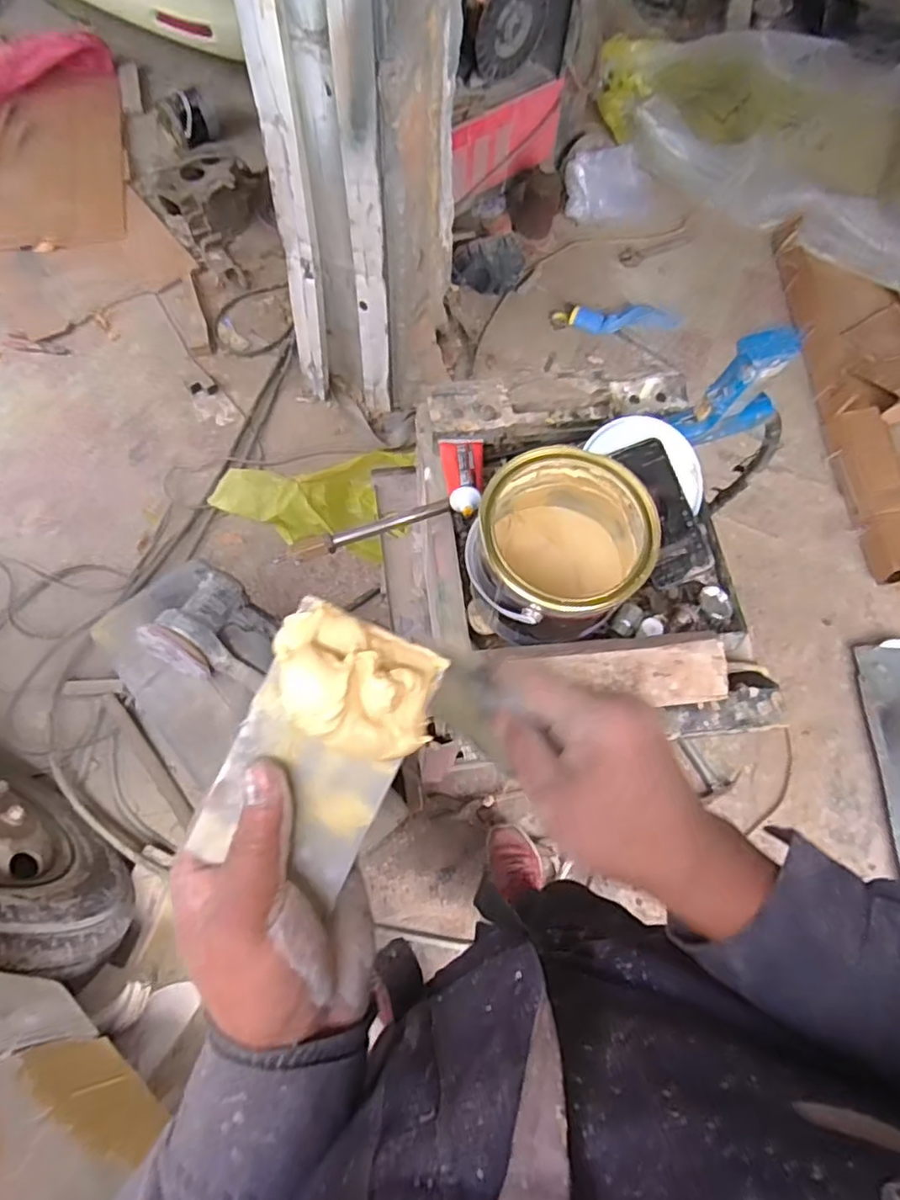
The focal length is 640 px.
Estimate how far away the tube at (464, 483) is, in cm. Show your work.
Opposite edges: (465, 439), (465, 517)
Real span: about 8.9 cm
Apparent span = 517 - 439 = 78 px
Distance = focal length * real span / apparent span = 640 * 8.9 / 78 = 73.0 cm
